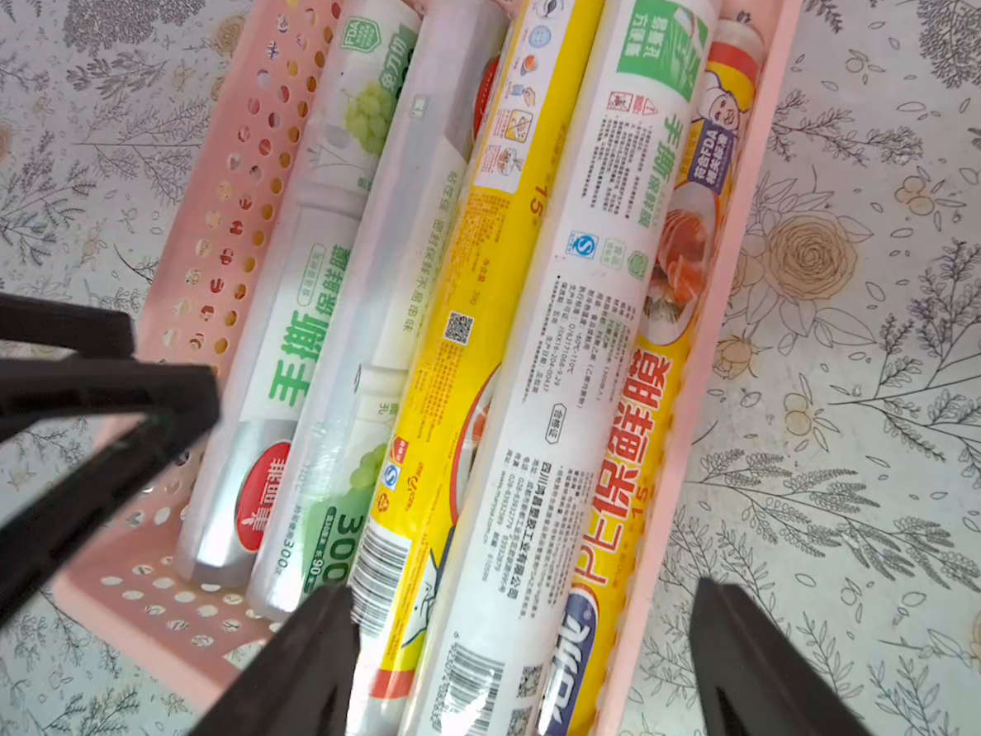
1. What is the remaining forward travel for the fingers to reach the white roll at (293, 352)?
It's 191 millimeters.
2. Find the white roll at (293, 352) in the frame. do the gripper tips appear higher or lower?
In the frame, the gripper tips appear lower than the white roll at (293, 352).
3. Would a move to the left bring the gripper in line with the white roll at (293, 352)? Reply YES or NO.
YES
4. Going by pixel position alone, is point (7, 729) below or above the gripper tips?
Point (7, 729) appears below the gripper tips in the photo.
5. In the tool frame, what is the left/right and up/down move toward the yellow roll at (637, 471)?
The gripper should go 49 millimeters to the right and 74 millimeters down.
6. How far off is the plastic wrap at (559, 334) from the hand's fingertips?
My estimate: 129 millimeters.
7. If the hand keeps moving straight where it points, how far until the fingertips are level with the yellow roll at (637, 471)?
It's 118 millimeters.
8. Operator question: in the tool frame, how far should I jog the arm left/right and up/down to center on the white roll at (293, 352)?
Aligning the claw with the white roll at (293, 352) in the gripper's frame takes 122 millimeters to the left and 64 millimeters down.
